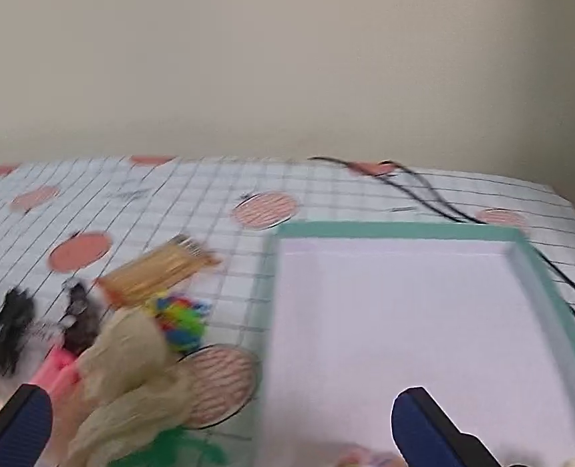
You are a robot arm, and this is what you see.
(1) Depth estimate for the spot at pixel 98,423, please.
Solution: 7 inches
(2) Say which is more distant from the camera: the spot at pixel 161,367 or the spot at pixel 303,210.
Solution: The spot at pixel 303,210
(3) What depth does the camera see the beige cloth @ 125,385 at?
Solution: 8 inches
(4) Which is closer to the camera if you compare the spot at pixel 537,401 and the spot at pixel 294,230?
Solution: The spot at pixel 537,401
(5) How far from the camera would you say the spot at pixel 402,431 is?
Solution: 4 inches
(6) What's the distance between the beige cloth @ 125,385 and the spot at pixel 294,230?
Solution: 8 inches
(7) How far is the spot at pixel 97,296 from where the picture was taken?
Solution: 13 inches
